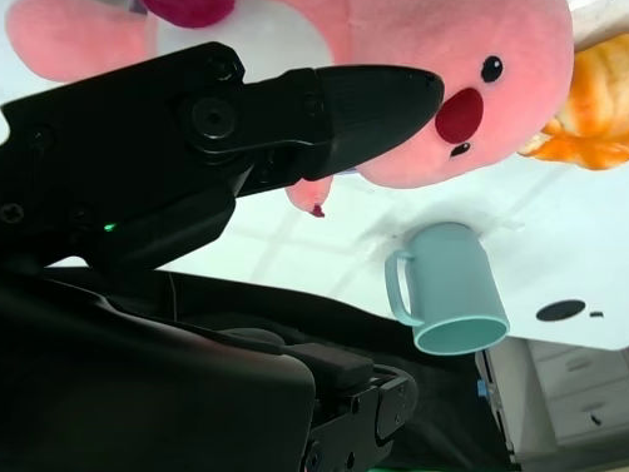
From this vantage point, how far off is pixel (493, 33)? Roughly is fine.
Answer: Maybe 18 cm.
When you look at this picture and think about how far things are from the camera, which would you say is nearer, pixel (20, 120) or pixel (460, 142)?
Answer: Pixel (20, 120) is nearer.
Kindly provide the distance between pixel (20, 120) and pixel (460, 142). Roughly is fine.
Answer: They're about 16 cm apart.
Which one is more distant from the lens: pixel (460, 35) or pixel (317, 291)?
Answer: I'd go with pixel (317, 291).
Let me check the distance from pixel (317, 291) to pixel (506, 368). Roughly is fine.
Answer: 184 cm or so.
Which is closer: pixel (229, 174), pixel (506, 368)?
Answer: Pretty sure it's pixel (229, 174).
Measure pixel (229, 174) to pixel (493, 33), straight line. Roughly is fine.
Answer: I get 14 cm.
